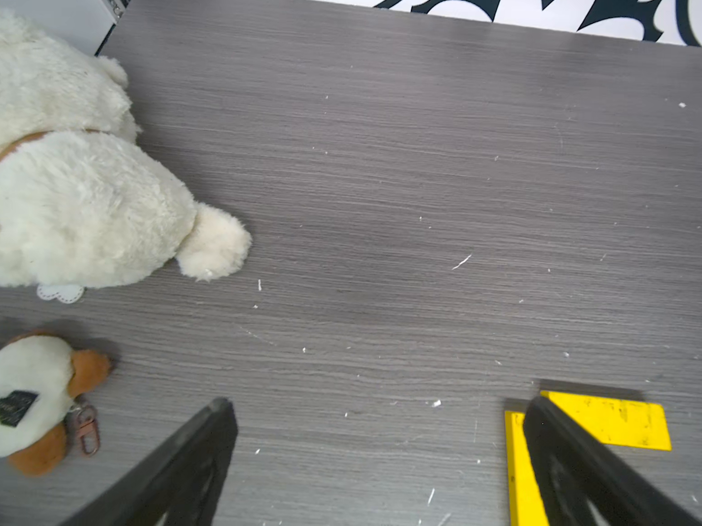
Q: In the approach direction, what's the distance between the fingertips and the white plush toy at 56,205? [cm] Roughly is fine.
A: Approximately 12 cm.
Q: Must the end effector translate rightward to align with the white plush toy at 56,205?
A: no
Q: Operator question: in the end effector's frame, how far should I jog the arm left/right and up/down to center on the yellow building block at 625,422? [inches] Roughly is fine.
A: Move the gripper 8 in right and 5 in down.
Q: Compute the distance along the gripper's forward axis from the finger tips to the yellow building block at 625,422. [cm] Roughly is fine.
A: The yellow building block at 625,422: 9 cm.
